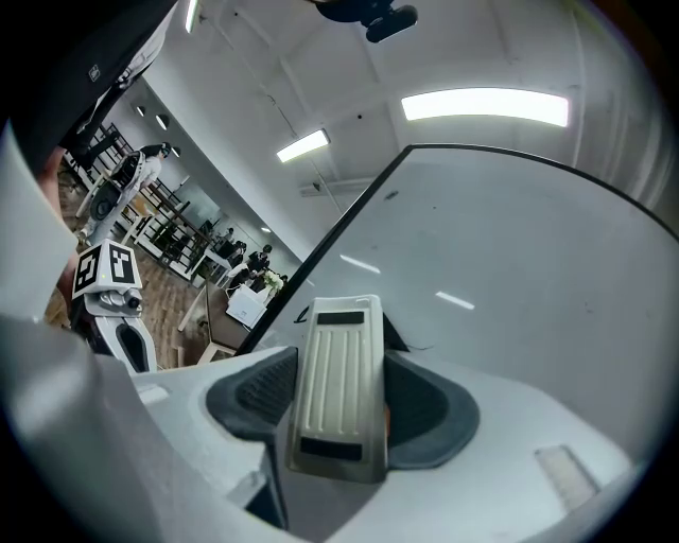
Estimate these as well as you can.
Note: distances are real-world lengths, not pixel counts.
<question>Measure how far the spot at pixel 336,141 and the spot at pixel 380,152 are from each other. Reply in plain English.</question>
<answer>The Euclidean distance from the spot at pixel 336,141 to the spot at pixel 380,152 measures 2.9 ft.</answer>
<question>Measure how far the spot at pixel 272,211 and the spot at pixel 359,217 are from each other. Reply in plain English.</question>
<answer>The Euclidean distance from the spot at pixel 272,211 to the spot at pixel 359,217 measures 15.6 ft.</answer>
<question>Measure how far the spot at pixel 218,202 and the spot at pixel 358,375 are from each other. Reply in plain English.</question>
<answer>The Euclidean distance from the spot at pixel 218,202 to the spot at pixel 358,375 measures 18.7 ft.</answer>
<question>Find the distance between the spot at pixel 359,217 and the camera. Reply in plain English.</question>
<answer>The distance from the camera to the spot at pixel 359,217 comes out to 0.7 ft.</answer>
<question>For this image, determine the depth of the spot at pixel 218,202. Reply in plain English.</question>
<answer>Looking through the camera, the spot at pixel 218,202 is about 12.9 ft away.</answer>
